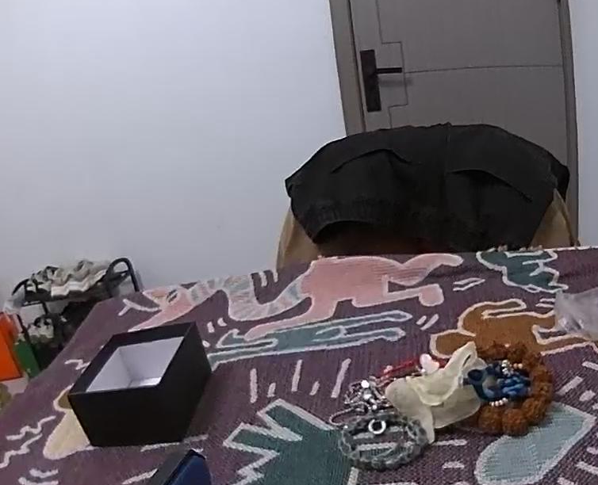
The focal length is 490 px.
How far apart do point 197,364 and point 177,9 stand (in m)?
1.718

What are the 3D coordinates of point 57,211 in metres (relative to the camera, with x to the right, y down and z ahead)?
(-1.145, -0.176, 2.102)

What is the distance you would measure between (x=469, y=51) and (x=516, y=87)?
229 mm

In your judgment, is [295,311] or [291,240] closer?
[295,311]

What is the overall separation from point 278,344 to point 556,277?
1.109 ft

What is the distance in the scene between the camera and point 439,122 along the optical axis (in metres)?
1.750

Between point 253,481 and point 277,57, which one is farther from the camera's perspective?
point 277,57

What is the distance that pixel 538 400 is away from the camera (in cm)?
31.3

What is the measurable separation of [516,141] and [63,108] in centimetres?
189.0

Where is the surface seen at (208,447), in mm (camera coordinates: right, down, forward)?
(-81, 166, 380)

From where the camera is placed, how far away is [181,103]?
187.7cm

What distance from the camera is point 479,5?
1585mm

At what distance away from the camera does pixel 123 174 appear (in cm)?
199.9

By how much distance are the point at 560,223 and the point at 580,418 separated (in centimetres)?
53.4

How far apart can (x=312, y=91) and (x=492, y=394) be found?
1627 mm

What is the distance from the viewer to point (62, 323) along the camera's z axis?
2024 mm

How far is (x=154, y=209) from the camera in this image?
6.660 feet

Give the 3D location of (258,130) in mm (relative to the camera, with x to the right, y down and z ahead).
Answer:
(-169, -434, 1870)

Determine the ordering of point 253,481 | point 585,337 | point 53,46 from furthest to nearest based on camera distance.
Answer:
point 53,46 > point 585,337 > point 253,481

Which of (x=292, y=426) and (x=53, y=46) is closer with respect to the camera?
(x=292, y=426)

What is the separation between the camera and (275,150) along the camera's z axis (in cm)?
188.8

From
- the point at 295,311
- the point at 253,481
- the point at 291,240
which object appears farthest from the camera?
the point at 291,240

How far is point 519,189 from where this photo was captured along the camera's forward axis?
2.469 ft
